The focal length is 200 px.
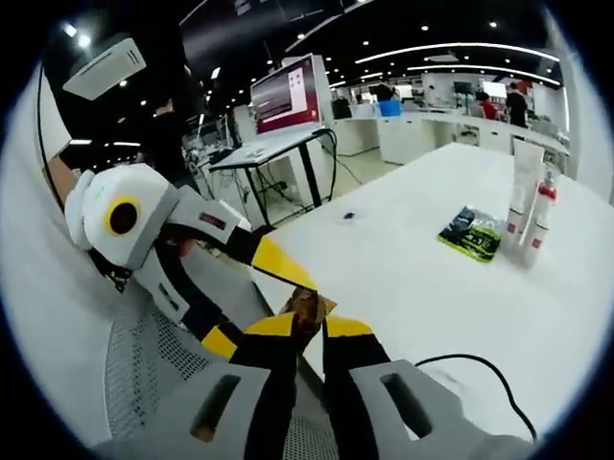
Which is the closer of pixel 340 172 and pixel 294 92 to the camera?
pixel 294 92

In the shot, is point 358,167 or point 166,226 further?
point 358,167

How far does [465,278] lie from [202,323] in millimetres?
321

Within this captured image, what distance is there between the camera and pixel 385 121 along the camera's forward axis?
2.527 m

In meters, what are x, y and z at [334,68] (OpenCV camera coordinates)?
(0.701, -4.360, 4.330)

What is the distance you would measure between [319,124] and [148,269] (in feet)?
1.763

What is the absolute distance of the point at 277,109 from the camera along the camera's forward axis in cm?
61.3

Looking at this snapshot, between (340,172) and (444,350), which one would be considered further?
(340,172)

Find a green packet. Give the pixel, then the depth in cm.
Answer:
(470, 233), 28.9 cm

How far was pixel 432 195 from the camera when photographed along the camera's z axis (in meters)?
0.434

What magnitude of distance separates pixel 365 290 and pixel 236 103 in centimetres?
575.2

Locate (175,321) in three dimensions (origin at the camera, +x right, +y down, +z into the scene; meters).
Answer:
(-0.098, 0.070, 0.112)

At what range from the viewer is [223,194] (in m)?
1.775

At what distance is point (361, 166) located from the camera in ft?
10.188

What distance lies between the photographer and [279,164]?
207.0cm

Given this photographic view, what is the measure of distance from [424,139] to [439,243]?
2.633m

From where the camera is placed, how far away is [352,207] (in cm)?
48.1

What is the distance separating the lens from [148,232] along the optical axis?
116 millimetres
